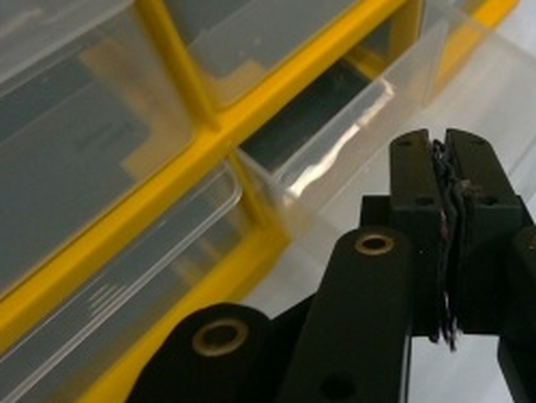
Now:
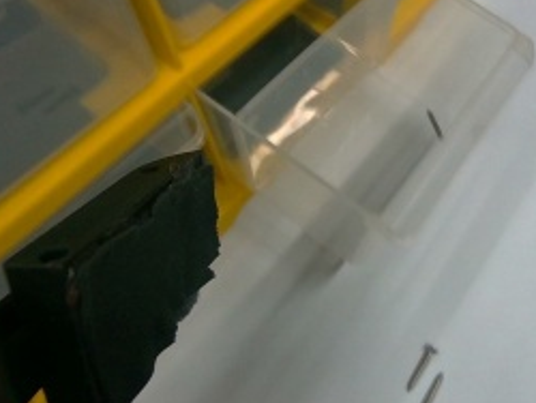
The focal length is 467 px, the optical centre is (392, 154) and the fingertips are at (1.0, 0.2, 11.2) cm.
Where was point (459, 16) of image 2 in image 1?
[509, 59]
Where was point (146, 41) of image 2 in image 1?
[184, 105]
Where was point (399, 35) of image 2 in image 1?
[446, 77]
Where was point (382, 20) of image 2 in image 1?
[428, 64]
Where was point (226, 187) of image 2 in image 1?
[265, 233]
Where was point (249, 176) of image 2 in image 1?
[286, 226]
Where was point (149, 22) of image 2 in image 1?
[185, 87]
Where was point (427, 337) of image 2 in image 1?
out of view
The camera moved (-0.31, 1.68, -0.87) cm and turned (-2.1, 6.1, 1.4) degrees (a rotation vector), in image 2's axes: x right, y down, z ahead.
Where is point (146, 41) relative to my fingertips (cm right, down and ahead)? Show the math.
Same point in image 1: (184, 105)
Lens distortion: small
With the camera's turn undone = (184, 105) rotated by (2.1, -6.1, -1.4) degrees = (119, 90)
Parallax in y = 90 - 41 = 49 px
Pixels from centre = 90 - 154 = -64 px
Depth = (focal length * move down - pixels from centre * move ahead) / parallax = (467 * 1.68 - (-64) * (-0.87)) / 49 = (784.56 - 55.68) / 49 = 728.88 / 49 = 14.9 cm
Right of the camera = (x - centre x) * depth / focal length = (146 - 392) * 14.9 / 467 = -7.8 cm
Down from the camera = (y - centre y) * depth / focal length = (41 - 154) * 14.9 / 467 = -3.6 cm
From the fingertips = (right, down, depth) - fingertips = (-7.8, -3.6, 14.9) - (1.0, 0.2, 11.2) = (-8.8, -3.8, 3.7) cm
Between the fingers? no
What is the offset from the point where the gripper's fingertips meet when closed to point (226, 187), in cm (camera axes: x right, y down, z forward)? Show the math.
Same point in image 1: (265, 233)
Lens distortion: small
With the camera's turn undone = (265, 233) rotated by (2.1, -6.1, -1.4) degrees = (213, 222)
Parallax in y = 222 - 187 = 35 px
Pixels from centre = 222 - 154 = 68 px
Depth = (focal length * move down - pixels from centre * move ahead) / parallax = (467 * 1.68 - 68 * (-0.87)) / 35 = (784.56 - (-59.16)) / 35 = 843.72 / 35 = 24.1 cm
Right of the camera = (x - centre x) * depth / focal length = (226 - 392) * 24.1 / 467 = -8.6 cm
Down from the camera = (y - centre y) * depth / focal length = (187 - 154) * 24.1 / 467 = 1.7 cm
From the fingertips = (right, down, depth) - fingertips = (-8.6, 1.7, 24.1) - (1.0, 0.2, 11.2) = (-9.6, 1.5, 12.9) cm
Between the fingers? no
